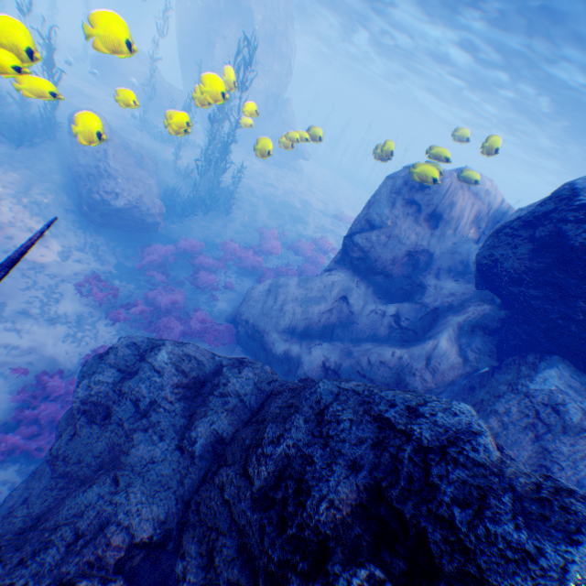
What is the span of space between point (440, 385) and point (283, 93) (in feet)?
108

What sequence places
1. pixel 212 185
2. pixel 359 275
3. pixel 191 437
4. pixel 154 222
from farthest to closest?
pixel 212 185 → pixel 154 222 → pixel 359 275 → pixel 191 437

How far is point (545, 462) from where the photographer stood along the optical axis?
4344mm

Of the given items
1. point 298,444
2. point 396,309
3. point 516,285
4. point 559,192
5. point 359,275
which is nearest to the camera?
point 298,444

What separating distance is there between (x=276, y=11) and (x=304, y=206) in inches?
691

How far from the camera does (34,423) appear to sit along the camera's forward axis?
6.79m

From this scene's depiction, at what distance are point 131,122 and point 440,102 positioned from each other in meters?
32.3

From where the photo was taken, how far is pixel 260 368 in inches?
193

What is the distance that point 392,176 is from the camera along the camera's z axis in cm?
882

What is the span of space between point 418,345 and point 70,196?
14426 millimetres

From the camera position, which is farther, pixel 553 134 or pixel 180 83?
pixel 180 83

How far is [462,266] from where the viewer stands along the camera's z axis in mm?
8547

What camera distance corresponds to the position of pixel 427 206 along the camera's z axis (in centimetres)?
867

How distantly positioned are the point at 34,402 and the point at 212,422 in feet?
21.3

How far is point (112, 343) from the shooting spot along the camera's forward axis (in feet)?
31.5

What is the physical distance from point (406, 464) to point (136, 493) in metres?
2.93

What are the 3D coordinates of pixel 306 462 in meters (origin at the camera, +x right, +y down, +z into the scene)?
(0.12, 1.54, 2.65)

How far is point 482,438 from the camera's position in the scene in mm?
2381

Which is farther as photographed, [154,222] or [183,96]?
[183,96]

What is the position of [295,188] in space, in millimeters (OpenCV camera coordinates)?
(210, -9622, 26891)

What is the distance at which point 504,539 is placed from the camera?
1695mm

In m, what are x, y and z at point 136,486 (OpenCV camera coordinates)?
(-1.77, 2.20, 3.33)
